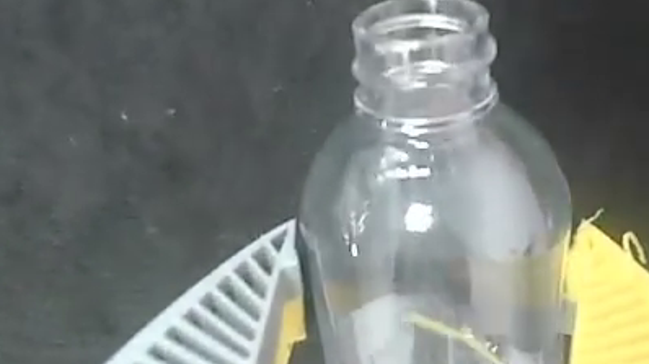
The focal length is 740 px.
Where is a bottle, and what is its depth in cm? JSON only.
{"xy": [436, 217], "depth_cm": 11.1}
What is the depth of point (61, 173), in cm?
17.7
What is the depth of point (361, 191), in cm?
11.5
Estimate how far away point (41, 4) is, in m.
0.163
